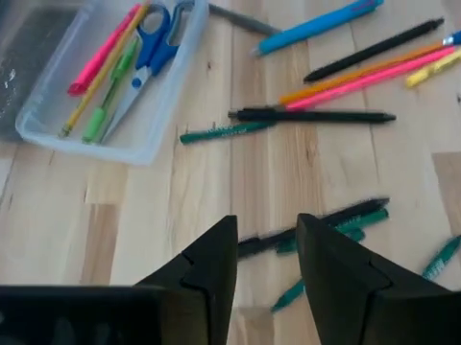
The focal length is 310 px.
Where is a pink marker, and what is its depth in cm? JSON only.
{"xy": [418, 62], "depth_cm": 27.8}
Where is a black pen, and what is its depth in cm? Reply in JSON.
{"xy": [428, 25], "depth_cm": 29.1}
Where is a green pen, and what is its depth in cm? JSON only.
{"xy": [91, 134], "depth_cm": 29.3}
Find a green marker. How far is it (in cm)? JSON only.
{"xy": [433, 269], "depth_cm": 21.2}
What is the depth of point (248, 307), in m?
0.225
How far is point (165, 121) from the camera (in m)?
0.299
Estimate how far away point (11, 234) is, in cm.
28.1
